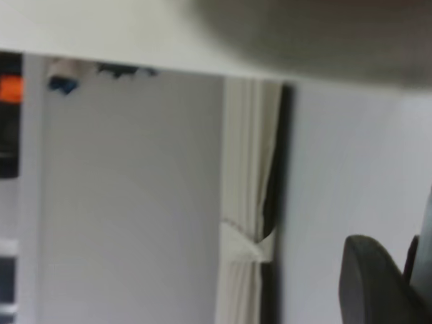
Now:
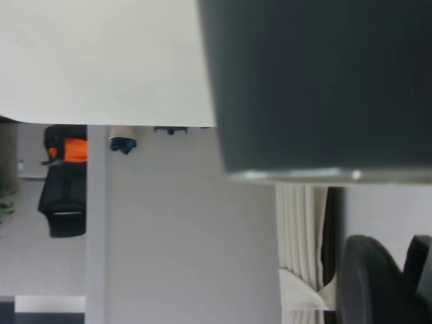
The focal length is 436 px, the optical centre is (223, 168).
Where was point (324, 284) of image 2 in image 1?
[263, 236]
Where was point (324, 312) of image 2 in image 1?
[261, 263]
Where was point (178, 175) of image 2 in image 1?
[122, 122]
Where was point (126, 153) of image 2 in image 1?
[66, 93]
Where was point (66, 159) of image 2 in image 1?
[0, 98]
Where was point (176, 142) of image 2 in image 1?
[123, 87]
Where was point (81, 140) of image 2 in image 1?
[17, 78]
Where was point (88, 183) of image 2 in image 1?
[23, 124]
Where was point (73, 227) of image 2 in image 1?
[5, 170]
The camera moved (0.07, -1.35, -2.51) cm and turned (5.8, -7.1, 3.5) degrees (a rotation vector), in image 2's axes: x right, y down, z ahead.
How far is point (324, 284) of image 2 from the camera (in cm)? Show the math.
Same point in image 1: (263, 236)
Lens distortion: small
Without the rotation = (263, 236) rotated by (-5.8, 7.1, -3.5) degrees = (326, 280)
Parallax in y = 280 - 284 = -4 px, too small to triangulate
Estimated depth ≈ 127.3 cm
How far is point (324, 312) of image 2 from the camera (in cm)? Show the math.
Same point in image 1: (261, 263)
Lens distortion: small
Without the rotation = (261, 263) rotated by (-5.8, 7.1, -3.5) degrees = (326, 309)
Parallax in y = 309 - 312 = -3 px, too small to triangulate
Estimated depth ≈ 129.4 cm
